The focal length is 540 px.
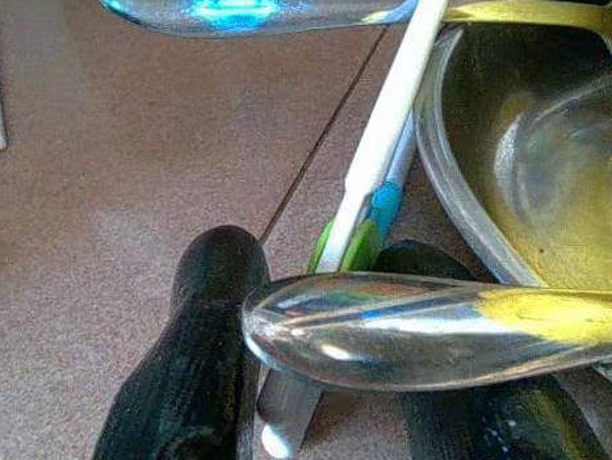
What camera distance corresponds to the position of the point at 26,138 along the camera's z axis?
0.588 feet

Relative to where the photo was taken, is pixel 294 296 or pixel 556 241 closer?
pixel 294 296

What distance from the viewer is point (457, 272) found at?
8.7 centimetres

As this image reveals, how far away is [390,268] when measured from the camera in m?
0.096

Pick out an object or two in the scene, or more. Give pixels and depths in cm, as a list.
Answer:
- spoon (457, 330): 6.5 cm

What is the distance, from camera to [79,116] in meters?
0.184

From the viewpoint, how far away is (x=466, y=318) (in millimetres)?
66

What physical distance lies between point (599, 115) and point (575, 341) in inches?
4.04

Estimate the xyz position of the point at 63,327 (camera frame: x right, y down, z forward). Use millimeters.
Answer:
(-60, 24, 128)

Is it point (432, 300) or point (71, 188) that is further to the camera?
point (71, 188)

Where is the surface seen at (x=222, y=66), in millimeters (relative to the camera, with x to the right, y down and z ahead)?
(-31, -59, 194)

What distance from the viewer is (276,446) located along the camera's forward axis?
10.0 cm

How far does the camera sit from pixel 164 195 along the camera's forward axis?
0.507 ft

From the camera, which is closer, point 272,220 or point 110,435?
point 110,435

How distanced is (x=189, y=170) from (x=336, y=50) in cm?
7.1

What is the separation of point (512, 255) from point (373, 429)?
1.74 inches

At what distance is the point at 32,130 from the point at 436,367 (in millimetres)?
170

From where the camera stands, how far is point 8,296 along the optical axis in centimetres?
13.6
